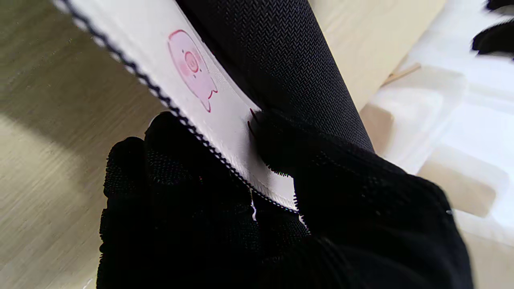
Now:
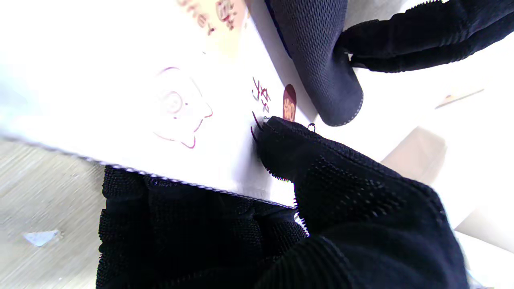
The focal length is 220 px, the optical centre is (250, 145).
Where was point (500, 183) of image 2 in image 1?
[439, 149]
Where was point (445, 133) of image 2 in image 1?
[392, 108]
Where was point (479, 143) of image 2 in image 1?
[420, 115]
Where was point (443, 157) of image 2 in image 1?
[391, 131]
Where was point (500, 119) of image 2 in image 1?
[436, 92]
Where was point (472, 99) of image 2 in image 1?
[412, 76]
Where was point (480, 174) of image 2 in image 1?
[422, 142]
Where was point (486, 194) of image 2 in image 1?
[429, 160]
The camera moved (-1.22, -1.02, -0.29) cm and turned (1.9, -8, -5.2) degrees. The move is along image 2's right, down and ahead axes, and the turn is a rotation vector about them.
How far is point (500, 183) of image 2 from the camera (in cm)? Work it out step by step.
Same point in image 1: (439, 149)
Lens distortion: too large to triangulate
Estimated depth ≈ 41.0 cm
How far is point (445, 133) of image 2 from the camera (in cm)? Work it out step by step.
Same point in image 1: (392, 108)
Lens distortion: small
Corrected for the turn = (392, 108) rotated by (-1.9, 8, 5.2) degrees = (442, 128)
Disparity in y = 128 − 133 = -5 px, too small to triangulate
Estimated depth ≈ 47.7 cm
